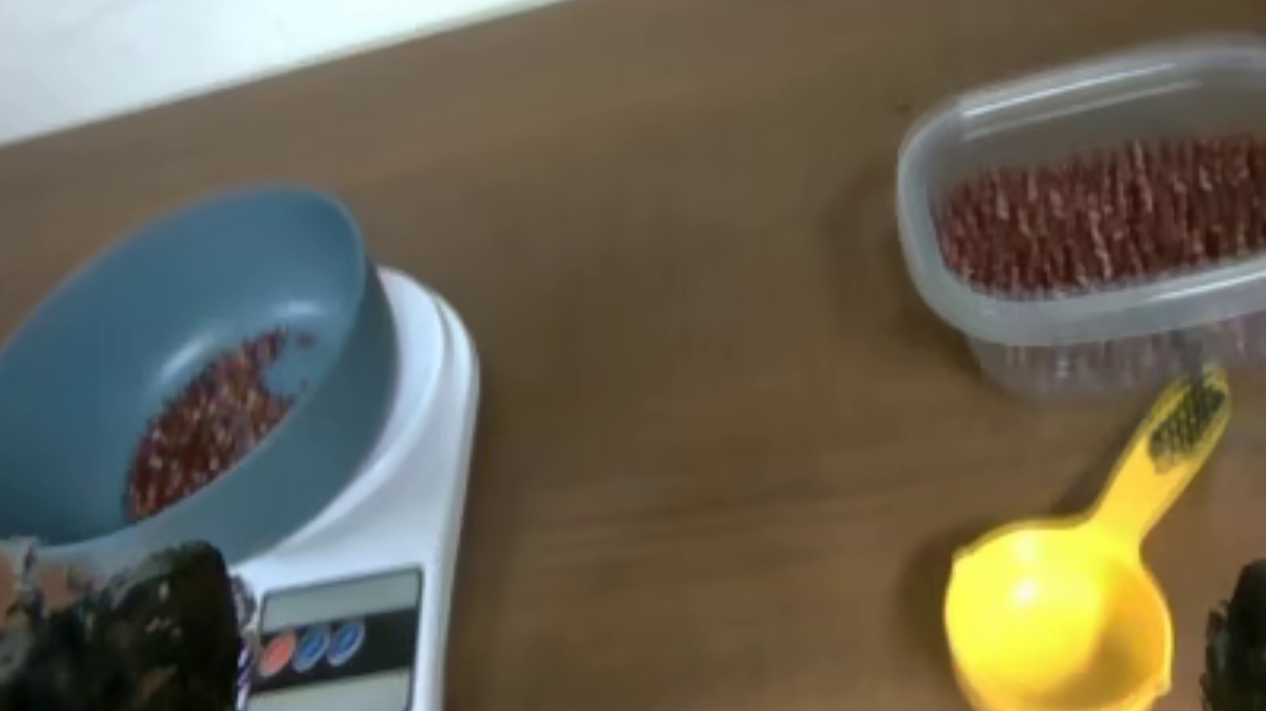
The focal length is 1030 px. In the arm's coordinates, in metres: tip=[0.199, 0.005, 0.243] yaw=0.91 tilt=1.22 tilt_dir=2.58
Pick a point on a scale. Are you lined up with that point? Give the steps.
Scale: at (347, 588)
Going straight down, the gripper lands: below the image
Gap right in the image: about -0.215 m
Gap up in the image: about 0.133 m
Image right, in the arm's axes = (cos(yaw), sin(yaw)) = (cos(0.91), sin(0.91)) = (0.614, 0.790)
Image up, in the arm's axes = (-sin(yaw), cos(yaw)) = (-0.790, 0.614)
Move = gap right * image right + gap up * image up = -0.215 * (0.614, 0.790) + 0.133 * (-0.790, 0.614) = (-0.237, -0.088) m
Target = tip + move = (0.199, 0.005) + (-0.237, -0.088) = (-0.038, -0.083) m
Distance to move = sqrt((-0.237)^2 + (-0.088)^2) = 0.253 m
Lined up (within 0.02 m)? 0.253 >= 0.02, so no
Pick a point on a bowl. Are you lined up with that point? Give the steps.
Bowl: at (249, 265)
Going straight down, the gripper lands: below the image
Gap right in the image: about -0.279 m
Gap up in the image: about 0.271 m
Image right, in the arm's axes = (cos(yaw), sin(yaw)) = (cos(0.91), sin(0.91)) = (0.614, 0.790)
Image up, in the arm's axes = (-sin(yaw), cos(yaw)) = (-0.790, 0.614)
Move = gap right * image right + gap up * image up = -0.279 * (0.614, 0.790) + 0.271 * (-0.790, 0.614) = (-0.385, -0.054) m
Target = tip + move = (0.199, 0.005) + (-0.385, -0.054) = (-0.186, -0.049) m
Distance to move = sqrt((-0.385)^2 + (-0.054)^2) = 0.389 m
Lined up (within 0.02 m)? 0.389 >= 0.02, so no
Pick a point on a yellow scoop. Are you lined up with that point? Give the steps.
Yellow scoop: at (1051, 604)
Going straight down, the gripper lands: below the image
Gap right in the image: about 0.038 m
Gap up in the image: about 0.101 m
Image right, in the arm's axes = (cos(yaw), sin(yaw)) = (cos(0.91), sin(0.91)) = (0.614, 0.790)
Image up, in the arm's axes = (-sin(yaw), cos(yaw)) = (-0.790, 0.614)
Move = gap right * image right + gap up * image up = 0.038 * (0.614, 0.790) + 0.101 * (-0.790, 0.614) = (-0.056, 0.092) m
Target = tip + move = (0.199, 0.005) + (-0.056, 0.092) = (0.143, 0.097) m
Distance to move = sqrt((-0.056)^2 + 0.092^2) = 0.108 m
Lined up (within 0.02 m)? 0.108 >= 0.02, so no
